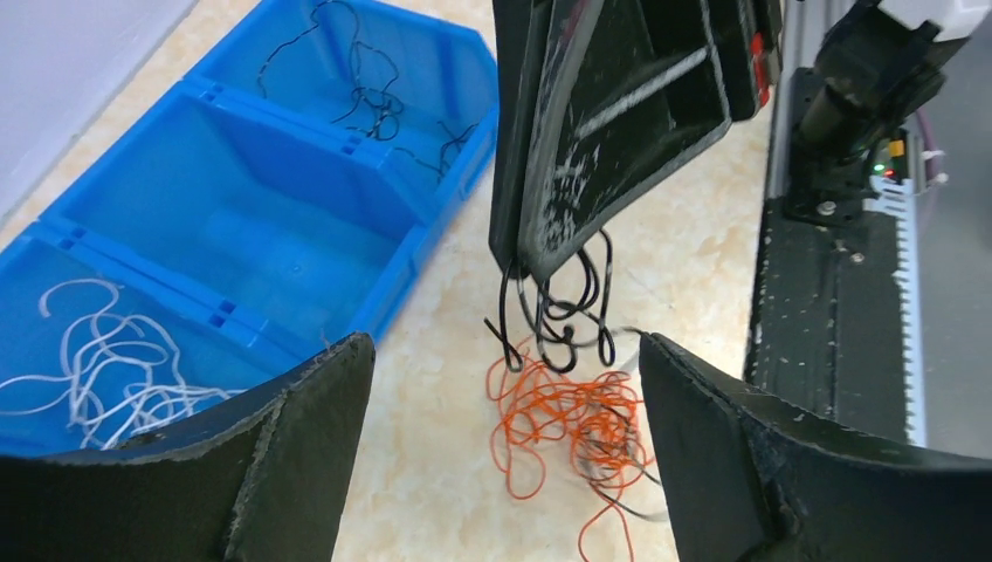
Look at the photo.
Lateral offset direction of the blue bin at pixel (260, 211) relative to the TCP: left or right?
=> Left
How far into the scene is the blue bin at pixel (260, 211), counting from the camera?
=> 48.9 cm
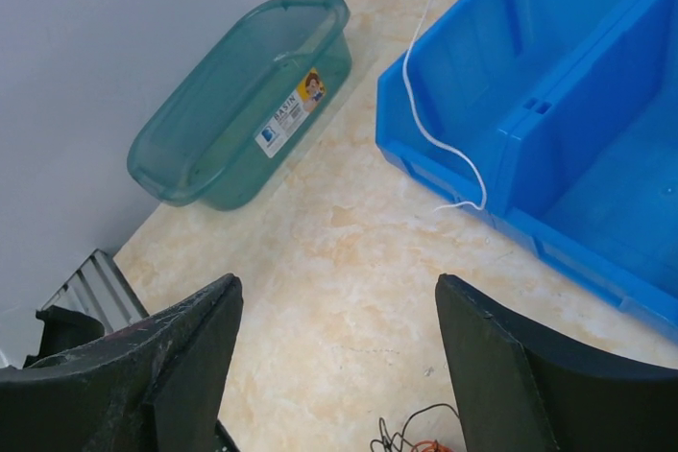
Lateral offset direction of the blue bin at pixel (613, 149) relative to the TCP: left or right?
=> Right
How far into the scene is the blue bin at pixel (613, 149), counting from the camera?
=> 36.9 cm
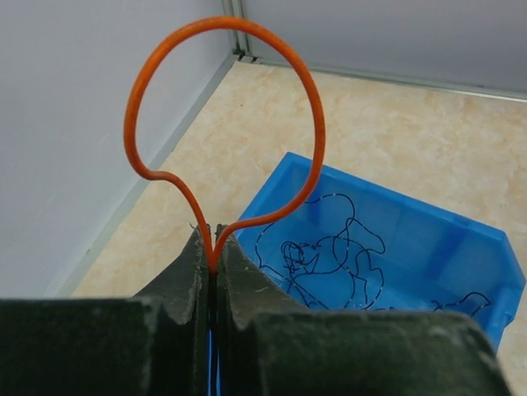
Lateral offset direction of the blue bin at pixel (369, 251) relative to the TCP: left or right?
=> Right
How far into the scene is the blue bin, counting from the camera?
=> 42.6 cm
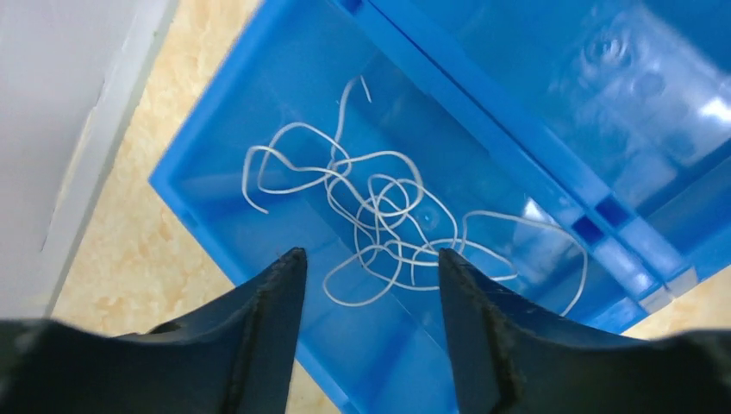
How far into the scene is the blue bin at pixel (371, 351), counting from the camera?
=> 22.4 cm
